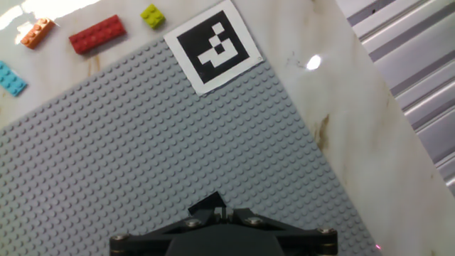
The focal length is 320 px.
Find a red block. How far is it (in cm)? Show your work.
Location: (108, 29)
Edge pixels: (73, 47), (121, 23)
Size in pixels = √((121 − 73)² + (47 − 23)²) = 54 px
Real size ≈ 4.7 cm
Depth = focal length × real size ÷ size in pixels = 320 × 4.7 ÷ 54 = 27.9 cm
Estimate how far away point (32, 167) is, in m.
0.294
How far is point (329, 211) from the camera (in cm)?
30.5
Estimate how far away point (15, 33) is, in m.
0.295
